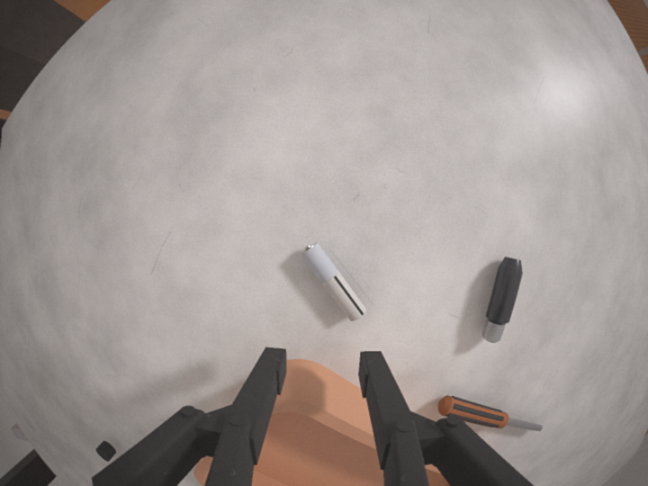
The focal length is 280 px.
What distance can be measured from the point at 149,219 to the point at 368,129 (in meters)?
0.138

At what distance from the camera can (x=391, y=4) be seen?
0.409 ft

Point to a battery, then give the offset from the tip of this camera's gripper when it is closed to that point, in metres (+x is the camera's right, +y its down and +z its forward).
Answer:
[333, 282], offset (0.005, -0.034, 0.019)

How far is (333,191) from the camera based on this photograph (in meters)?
0.140

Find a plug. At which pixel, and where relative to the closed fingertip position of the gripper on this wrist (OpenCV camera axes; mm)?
[502,298], offset (99, -23, 13)

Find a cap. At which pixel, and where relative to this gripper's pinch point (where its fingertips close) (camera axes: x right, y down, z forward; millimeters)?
(105, 451), offset (-227, 164, 48)

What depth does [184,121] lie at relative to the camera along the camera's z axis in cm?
13.8

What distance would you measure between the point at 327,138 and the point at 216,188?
0.066m

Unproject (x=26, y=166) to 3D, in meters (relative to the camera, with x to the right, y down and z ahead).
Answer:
(-0.282, -0.073, 0.145)

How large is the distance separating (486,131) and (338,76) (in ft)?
0.295

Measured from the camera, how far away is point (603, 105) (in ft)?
0.401

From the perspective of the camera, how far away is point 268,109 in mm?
136

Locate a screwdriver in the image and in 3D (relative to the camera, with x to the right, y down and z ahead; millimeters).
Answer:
(481,414), at (105, 114, 139)

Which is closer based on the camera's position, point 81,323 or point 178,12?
point 178,12

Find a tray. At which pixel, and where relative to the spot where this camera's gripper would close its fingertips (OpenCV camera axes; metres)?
(313, 443), offset (-0.007, 0.085, 0.040)

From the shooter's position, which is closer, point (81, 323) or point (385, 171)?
point (385, 171)

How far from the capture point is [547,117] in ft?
0.422

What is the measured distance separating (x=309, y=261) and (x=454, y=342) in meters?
0.101

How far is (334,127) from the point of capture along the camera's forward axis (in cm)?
13.6

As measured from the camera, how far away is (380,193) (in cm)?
14.0

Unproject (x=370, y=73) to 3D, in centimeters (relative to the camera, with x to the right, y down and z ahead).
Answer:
(2.6, -9.4, 13.2)
